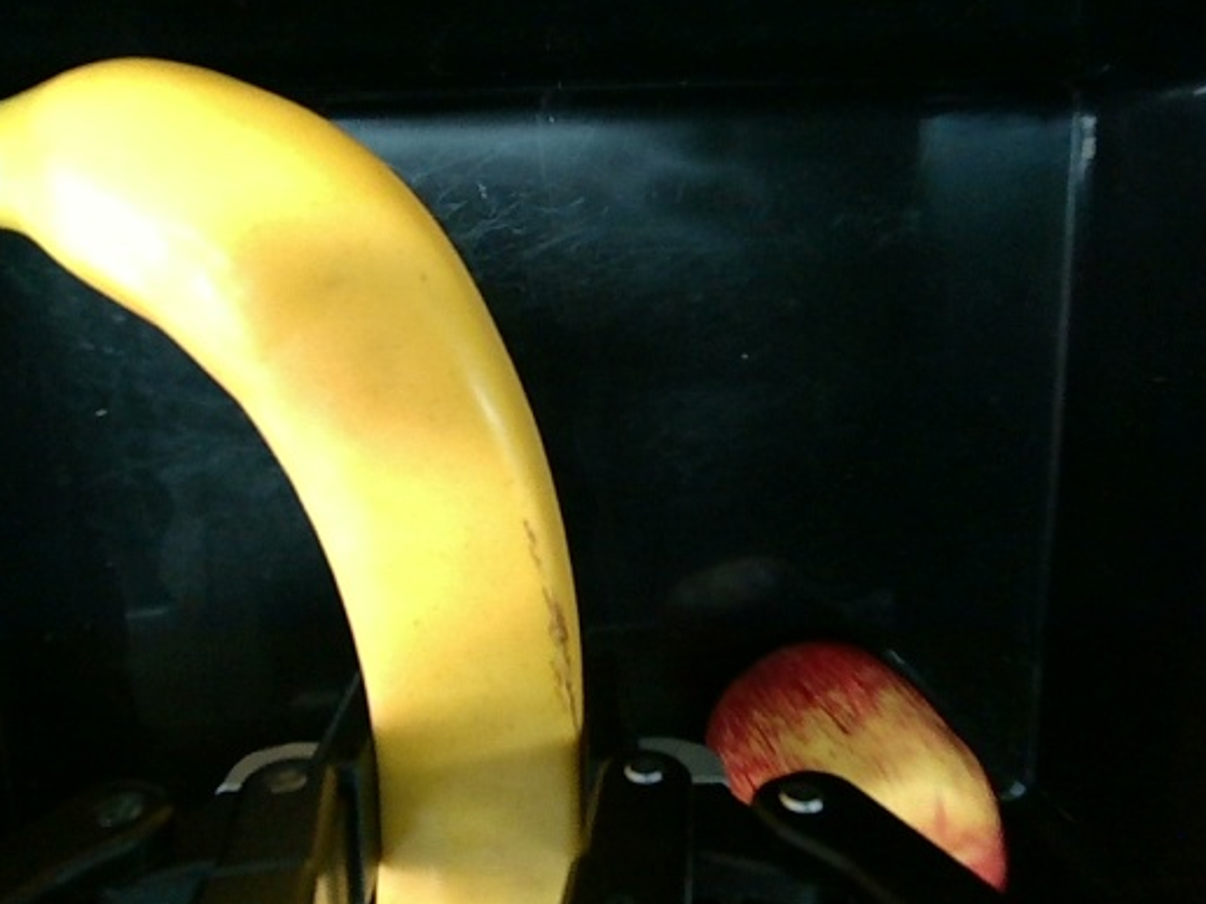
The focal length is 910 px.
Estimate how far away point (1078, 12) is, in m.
0.169
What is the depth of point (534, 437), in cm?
12.7
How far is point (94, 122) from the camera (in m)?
0.120
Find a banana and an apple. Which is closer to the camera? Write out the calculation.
Banana: at (368, 468), depth ≈ 12.1 cm
Apple: at (858, 739), depth ≈ 21.4 cm
Comparison: 12.1 < 21.4
Answer: banana
